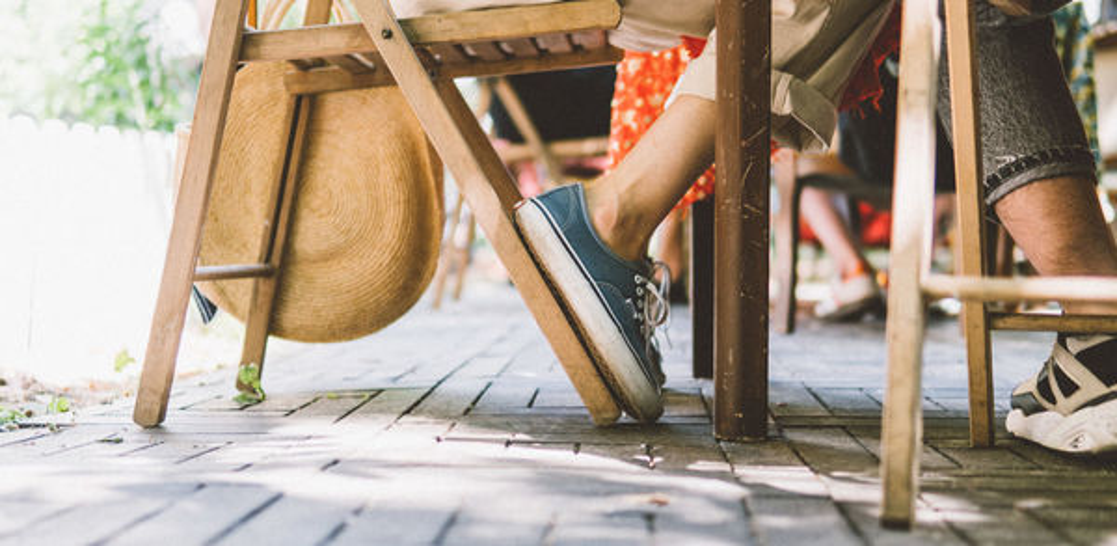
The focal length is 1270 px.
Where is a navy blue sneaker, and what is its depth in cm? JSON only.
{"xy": [602, 297], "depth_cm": 129.3}
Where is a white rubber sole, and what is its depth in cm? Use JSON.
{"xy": [589, 313], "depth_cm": 128.5}
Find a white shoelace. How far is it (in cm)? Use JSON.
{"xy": [654, 306], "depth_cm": 137.1}
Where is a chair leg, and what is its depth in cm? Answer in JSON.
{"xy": [274, 243], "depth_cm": 160.6}
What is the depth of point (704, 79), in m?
1.31
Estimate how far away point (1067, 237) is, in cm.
131.1
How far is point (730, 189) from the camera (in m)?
1.25
